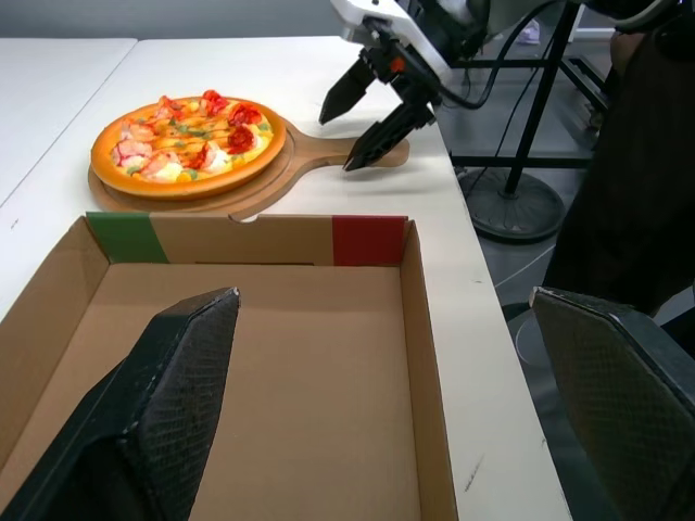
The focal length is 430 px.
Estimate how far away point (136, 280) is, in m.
0.295
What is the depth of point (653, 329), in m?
0.069
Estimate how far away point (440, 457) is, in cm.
18.0
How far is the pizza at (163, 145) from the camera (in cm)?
35.4
